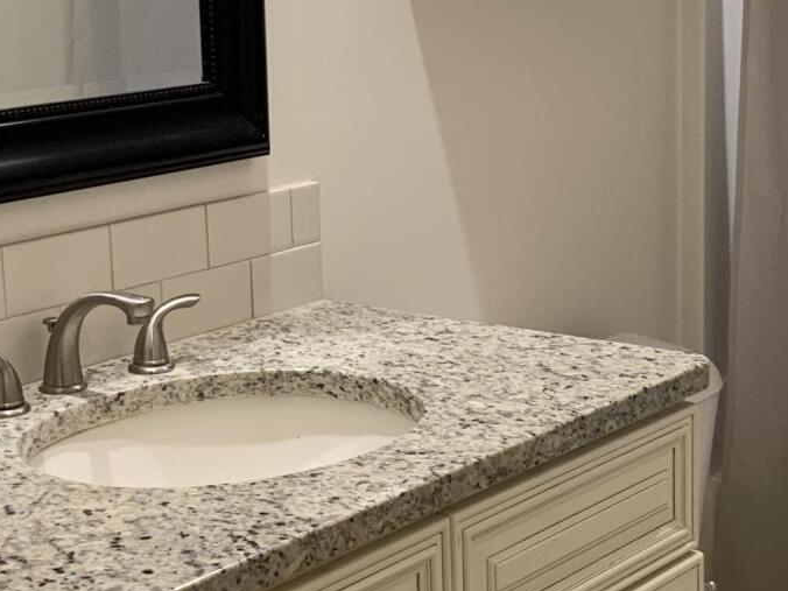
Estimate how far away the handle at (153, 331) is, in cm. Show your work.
Edge pixels: (178, 295), (143, 376)
True span ~ 9.6 cm
Apparent span = sqrt((178 - 143)**2 + (376 - 295)**2) = 88 px
Focal length ~ 1750 px
Depth = focal length * true span / apparent span = 1750 * 9.6 / 88 = 190.9 cm
